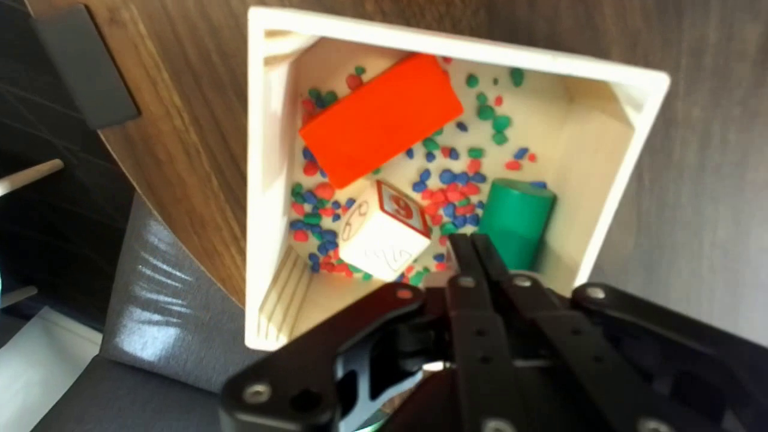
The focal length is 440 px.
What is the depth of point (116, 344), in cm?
110.1
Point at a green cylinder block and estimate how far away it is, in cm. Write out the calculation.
Pixel: (518, 218)
Endpoints: (483, 213), (545, 232)
Size in pixels = √((545 - 483)² + (232 - 213)²) = 65 px
True size ≈ 3.0 cm
Depth = focal length · true size / size in pixels = 440 · 3.0 / 65 = 20.3 cm
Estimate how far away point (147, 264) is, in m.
0.987
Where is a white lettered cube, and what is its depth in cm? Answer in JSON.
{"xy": [387, 233], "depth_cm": 19.7}
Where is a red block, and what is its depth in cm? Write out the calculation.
Pixel: (382, 120)
Endpoints: (316, 159), (449, 76)
Size in pixels = √((449 - 316)² + (159 - 76)²) = 157 px
True size ≈ 6.0 cm
Depth = focal length · true size / size in pixels = 440 · 6.0 / 157 = 16.8 cm
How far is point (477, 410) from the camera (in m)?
0.072
